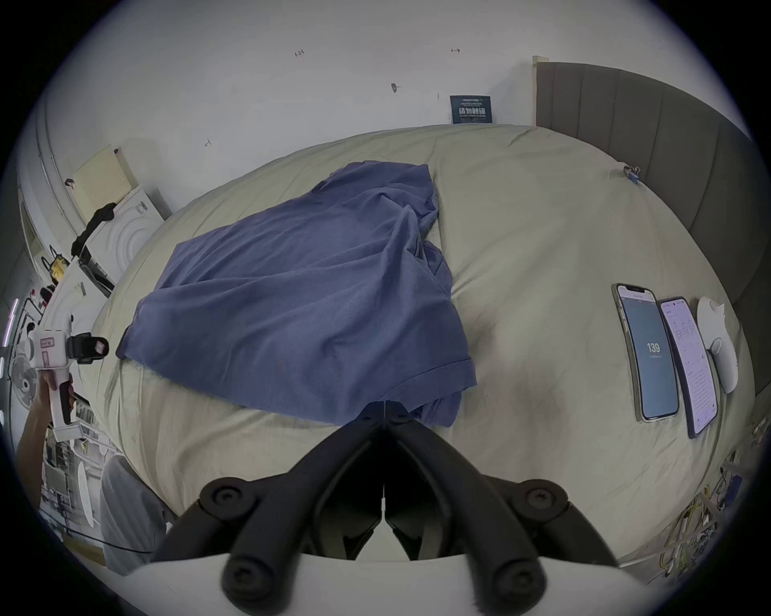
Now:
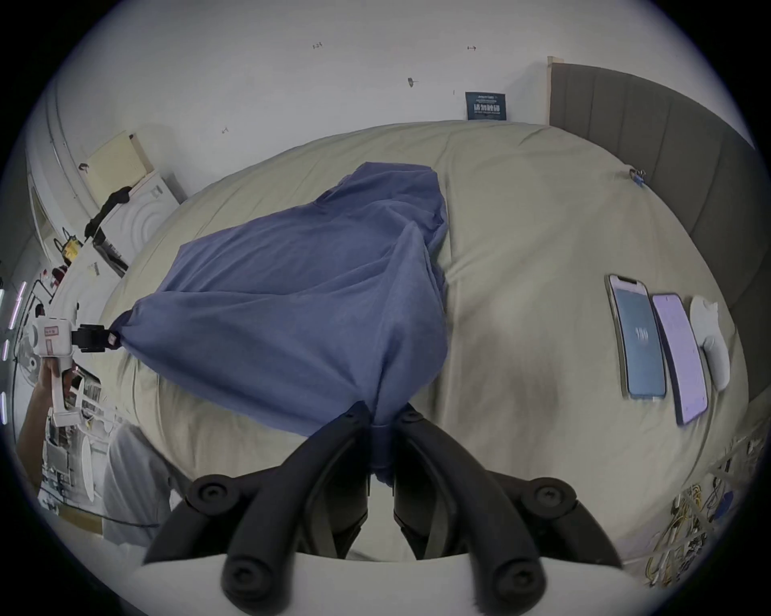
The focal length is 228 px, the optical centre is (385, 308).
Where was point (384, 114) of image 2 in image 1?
[368, 121]
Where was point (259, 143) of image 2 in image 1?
[242, 154]
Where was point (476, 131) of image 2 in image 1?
[463, 134]
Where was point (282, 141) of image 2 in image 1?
[265, 152]
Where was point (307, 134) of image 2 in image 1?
[290, 144]
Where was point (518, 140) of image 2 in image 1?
[507, 142]
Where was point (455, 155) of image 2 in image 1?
[445, 159]
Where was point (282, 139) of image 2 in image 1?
[265, 149]
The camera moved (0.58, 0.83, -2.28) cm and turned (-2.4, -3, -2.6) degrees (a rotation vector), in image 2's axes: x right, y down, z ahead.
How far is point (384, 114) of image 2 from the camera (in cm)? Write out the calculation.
In image 1: (368, 121)
Lens distortion: too large to triangulate
Depth: about 75.3 cm
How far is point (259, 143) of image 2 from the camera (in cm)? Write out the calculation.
In image 1: (242, 154)
Lens distortion: too large to triangulate
Depth: about 79.8 cm
